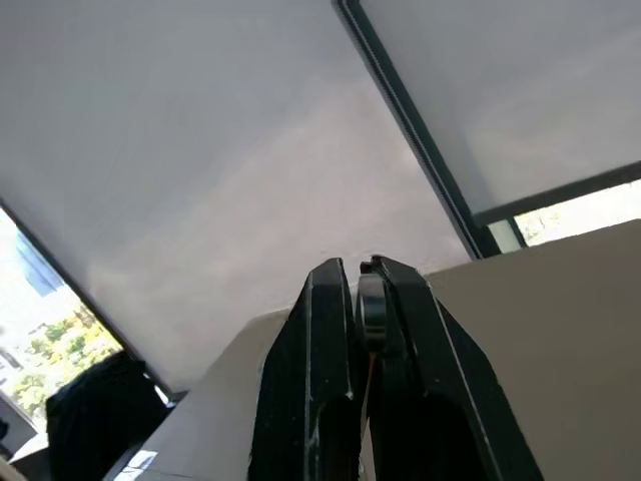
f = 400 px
Input: what depth is the surface at column 541, row 101 at
(Unit: inches)
Output: 24 inches
Input: what depth is the surface at column 444, row 204 at
(Unit: inches)
Output: 30 inches
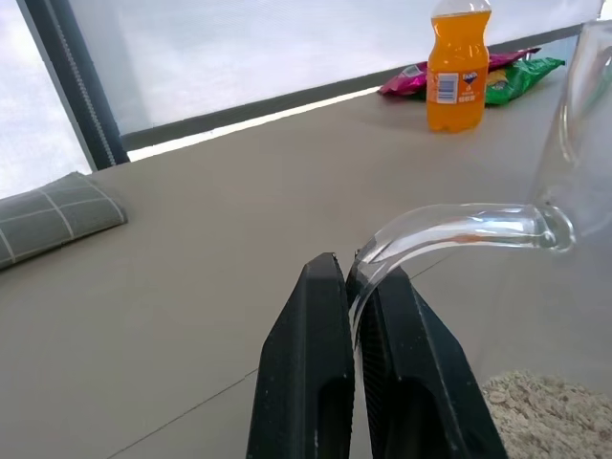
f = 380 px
Input: what depth is the surface at column 13, row 164 at
(Unit: inches)
Output: 21 inches
Input: what depth is the surface at column 66, row 51 at
(Unit: inches)
Output: 21 inches
